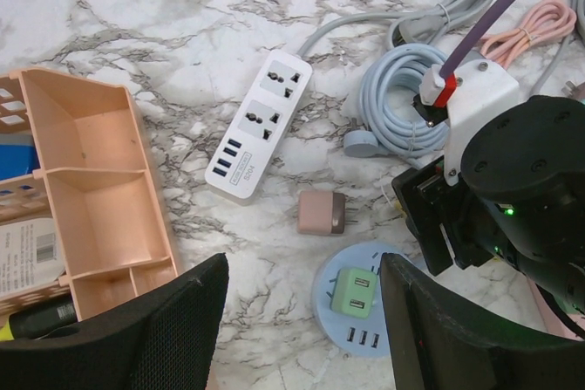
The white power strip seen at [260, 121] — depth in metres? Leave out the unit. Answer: 0.369
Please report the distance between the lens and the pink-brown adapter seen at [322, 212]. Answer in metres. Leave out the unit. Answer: 0.366
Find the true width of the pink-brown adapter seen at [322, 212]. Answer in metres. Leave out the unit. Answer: 0.045
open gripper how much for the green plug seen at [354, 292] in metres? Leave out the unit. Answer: 0.034
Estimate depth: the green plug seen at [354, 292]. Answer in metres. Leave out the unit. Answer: 0.310
